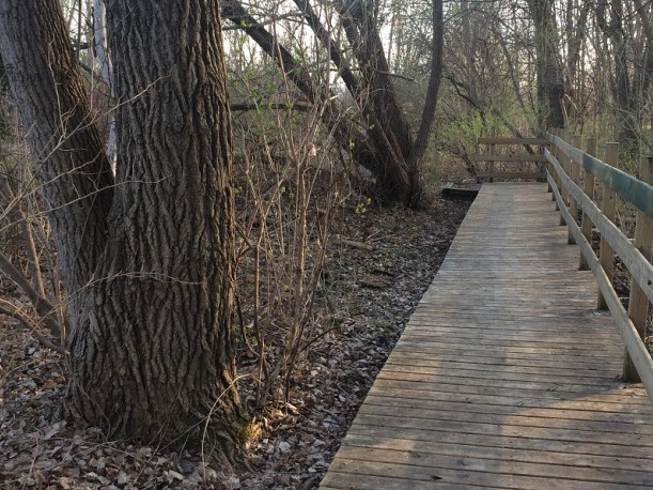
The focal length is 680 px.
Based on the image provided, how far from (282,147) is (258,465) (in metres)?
2.39

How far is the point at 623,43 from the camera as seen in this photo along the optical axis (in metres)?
12.2

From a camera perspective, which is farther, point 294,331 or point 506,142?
point 506,142

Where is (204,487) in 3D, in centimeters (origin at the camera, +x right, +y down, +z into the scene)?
(-64, 127, 359)

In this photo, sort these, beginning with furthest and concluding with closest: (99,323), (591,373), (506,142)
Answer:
1. (506,142)
2. (591,373)
3. (99,323)

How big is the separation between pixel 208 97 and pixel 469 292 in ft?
12.7

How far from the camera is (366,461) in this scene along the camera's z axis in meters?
3.51

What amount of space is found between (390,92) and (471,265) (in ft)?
18.8

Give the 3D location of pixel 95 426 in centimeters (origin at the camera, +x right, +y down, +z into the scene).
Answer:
(-128, 101, 382)

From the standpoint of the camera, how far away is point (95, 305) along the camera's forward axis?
3791 mm

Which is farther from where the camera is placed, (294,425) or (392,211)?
(392,211)

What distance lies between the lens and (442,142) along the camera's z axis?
60.2 feet

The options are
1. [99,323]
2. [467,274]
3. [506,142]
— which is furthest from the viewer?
[506,142]

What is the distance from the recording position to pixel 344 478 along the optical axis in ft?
11.0

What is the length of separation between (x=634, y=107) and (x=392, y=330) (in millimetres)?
9698

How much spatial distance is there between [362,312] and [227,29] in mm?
3244

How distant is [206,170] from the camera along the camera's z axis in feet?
12.3

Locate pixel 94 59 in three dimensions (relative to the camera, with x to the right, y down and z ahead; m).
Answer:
(-2.23, -1.79, 6.58)

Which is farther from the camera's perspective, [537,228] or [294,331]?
[537,228]

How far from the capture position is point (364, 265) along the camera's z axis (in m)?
9.36

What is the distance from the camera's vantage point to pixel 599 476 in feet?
10.6

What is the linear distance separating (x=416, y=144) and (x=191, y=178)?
1033 cm

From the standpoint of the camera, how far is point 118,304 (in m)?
3.74
